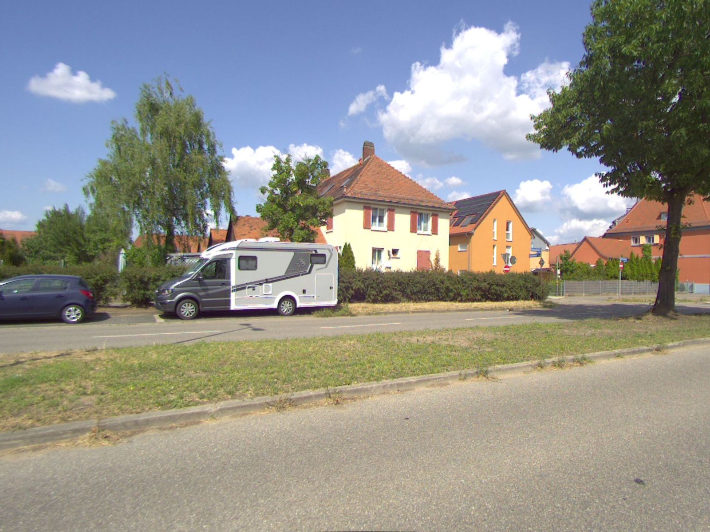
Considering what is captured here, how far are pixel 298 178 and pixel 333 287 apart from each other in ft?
19.0

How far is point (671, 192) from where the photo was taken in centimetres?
1403

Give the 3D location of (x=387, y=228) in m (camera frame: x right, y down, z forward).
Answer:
(2.25, -2.53, 30.50)

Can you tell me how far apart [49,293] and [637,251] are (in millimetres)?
52316

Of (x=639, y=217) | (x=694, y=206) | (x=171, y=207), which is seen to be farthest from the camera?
(x=639, y=217)

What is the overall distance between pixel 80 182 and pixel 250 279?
2049cm

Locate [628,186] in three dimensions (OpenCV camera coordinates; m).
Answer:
(8.60, -2.39, 13.47)

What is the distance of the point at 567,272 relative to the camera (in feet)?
114

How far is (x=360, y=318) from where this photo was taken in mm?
14816

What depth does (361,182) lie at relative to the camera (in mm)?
30600

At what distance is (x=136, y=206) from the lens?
2710cm

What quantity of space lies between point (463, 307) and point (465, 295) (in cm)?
410

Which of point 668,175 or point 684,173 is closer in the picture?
point 684,173

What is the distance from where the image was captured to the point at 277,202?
21.2 metres

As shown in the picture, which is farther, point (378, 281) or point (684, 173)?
point (378, 281)

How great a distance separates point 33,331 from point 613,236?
52748mm

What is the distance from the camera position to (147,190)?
27882 millimetres

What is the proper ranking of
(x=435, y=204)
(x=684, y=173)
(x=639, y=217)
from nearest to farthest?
(x=684, y=173) < (x=435, y=204) < (x=639, y=217)

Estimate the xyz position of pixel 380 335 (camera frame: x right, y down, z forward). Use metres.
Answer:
(0.52, 1.34, 8.73)

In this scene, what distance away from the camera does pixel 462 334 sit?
29.3 feet

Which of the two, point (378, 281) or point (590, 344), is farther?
point (378, 281)

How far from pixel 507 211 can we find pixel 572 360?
153 ft

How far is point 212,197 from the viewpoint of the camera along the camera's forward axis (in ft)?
96.8
